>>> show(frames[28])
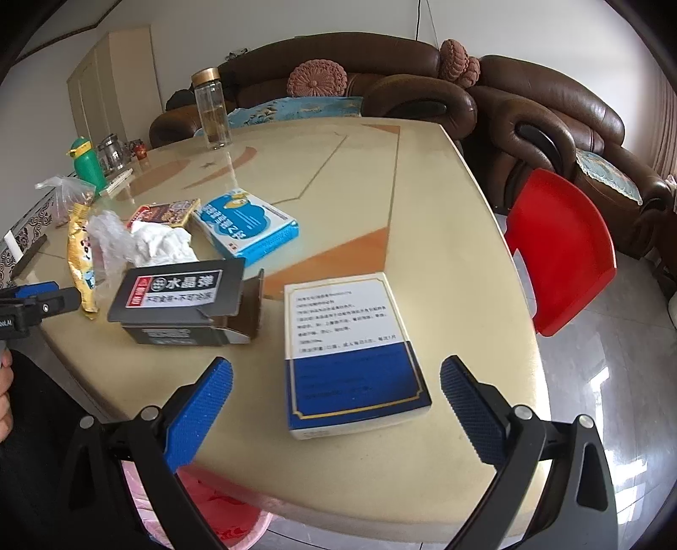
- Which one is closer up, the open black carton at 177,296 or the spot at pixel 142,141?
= open black carton at 177,296
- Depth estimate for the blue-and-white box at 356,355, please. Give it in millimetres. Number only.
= 115
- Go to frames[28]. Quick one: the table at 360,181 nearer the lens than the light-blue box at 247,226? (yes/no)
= No.
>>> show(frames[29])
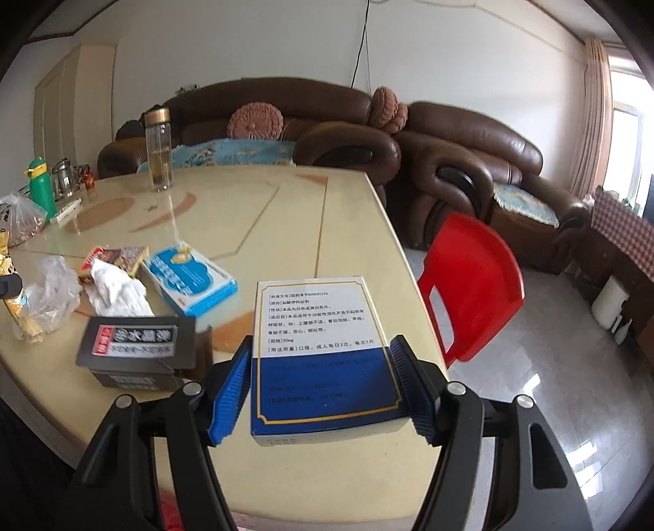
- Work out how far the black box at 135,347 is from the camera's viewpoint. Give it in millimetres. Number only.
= 132
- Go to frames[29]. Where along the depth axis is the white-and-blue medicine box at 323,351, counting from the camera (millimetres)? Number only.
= 102
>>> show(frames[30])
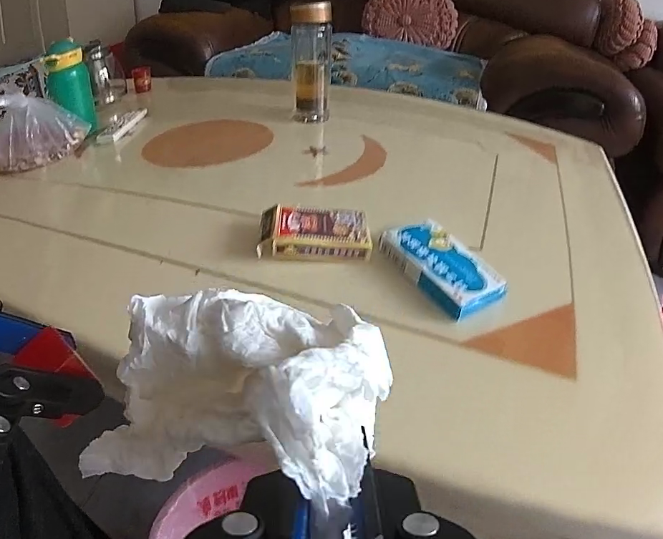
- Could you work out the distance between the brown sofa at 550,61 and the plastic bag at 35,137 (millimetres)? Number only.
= 1211
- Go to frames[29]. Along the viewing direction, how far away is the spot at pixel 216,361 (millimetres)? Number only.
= 171
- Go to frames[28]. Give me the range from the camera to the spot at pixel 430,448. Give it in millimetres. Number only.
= 102
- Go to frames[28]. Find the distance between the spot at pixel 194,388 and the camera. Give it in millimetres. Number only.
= 81
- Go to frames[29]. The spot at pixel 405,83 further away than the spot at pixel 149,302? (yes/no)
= Yes.
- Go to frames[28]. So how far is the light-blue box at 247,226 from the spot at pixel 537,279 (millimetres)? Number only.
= 416
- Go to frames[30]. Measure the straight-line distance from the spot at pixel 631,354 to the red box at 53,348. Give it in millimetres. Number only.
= 423
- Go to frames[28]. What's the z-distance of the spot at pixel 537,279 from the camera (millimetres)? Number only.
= 324
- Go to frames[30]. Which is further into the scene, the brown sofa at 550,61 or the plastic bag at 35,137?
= brown sofa
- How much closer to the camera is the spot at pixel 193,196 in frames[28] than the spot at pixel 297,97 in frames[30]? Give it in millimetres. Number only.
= 379
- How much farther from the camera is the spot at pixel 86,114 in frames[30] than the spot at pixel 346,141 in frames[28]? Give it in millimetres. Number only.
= 258
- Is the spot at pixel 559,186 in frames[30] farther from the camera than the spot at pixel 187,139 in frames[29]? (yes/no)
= No.
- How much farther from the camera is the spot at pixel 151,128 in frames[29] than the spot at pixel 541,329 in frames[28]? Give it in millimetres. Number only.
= 130
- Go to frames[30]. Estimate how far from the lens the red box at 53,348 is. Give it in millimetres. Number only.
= 164
